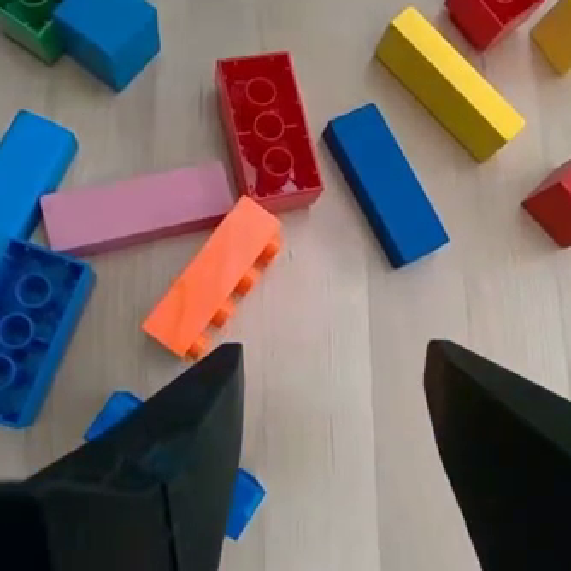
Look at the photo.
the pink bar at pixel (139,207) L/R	Left.
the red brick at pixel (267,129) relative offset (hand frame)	Left 1 cm, up 3 cm, forward 15 cm.
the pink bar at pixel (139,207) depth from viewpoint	22 cm.
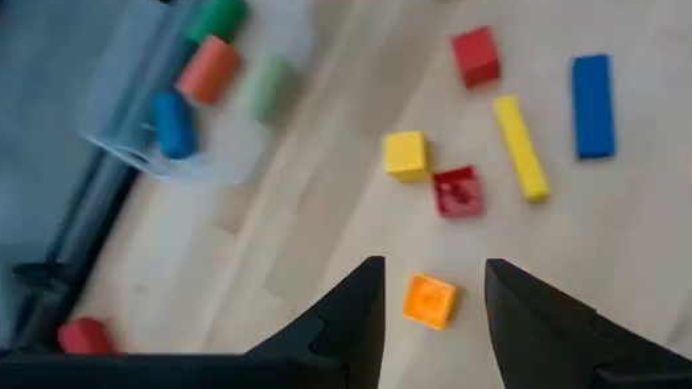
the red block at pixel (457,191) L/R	Right.
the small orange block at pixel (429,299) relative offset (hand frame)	Right 2 cm, down 11 cm, forward 16 cm.
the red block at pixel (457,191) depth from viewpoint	31 cm.
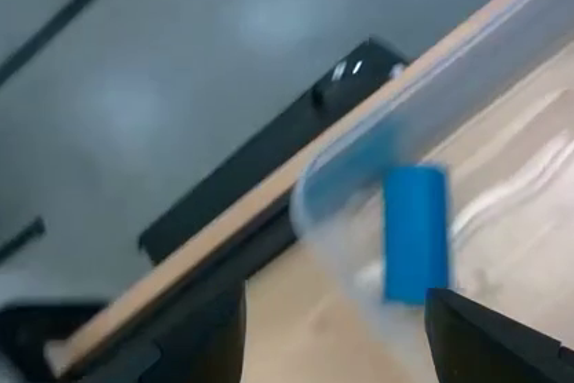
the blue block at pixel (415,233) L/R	Right.
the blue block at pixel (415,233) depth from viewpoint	19 cm.
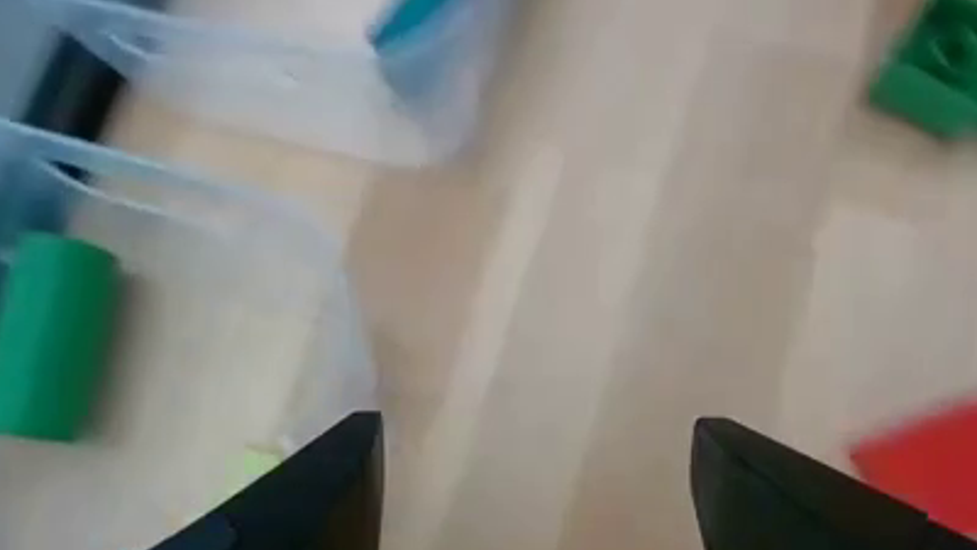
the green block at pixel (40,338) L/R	Left.
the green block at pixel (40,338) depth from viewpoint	24 cm.
